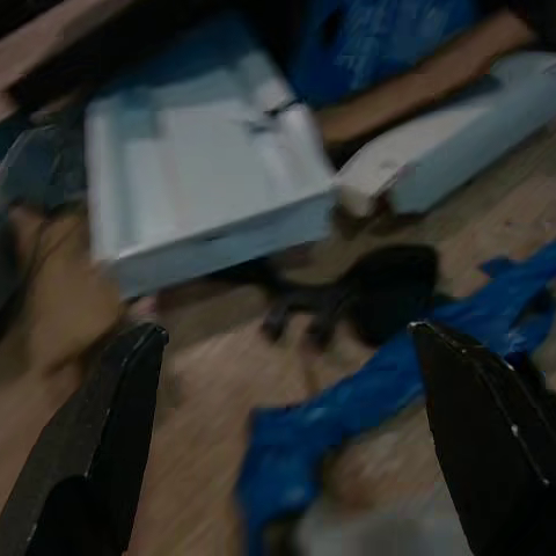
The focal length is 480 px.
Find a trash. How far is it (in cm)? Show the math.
Location: (428, 156)
Opposite edges: (443, 106), (482, 169)
Size in pixels = sqrt((482 - 443)^2 + (169 - 106)^2) = 74 px
Physical size: about 3.5 cm
Distance from the camera = focal length * physical size / size in pixels = 480 * 3.5 / 74 = 22.7 cm
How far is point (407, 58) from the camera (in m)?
0.24
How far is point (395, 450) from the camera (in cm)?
16.4
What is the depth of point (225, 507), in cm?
16.5
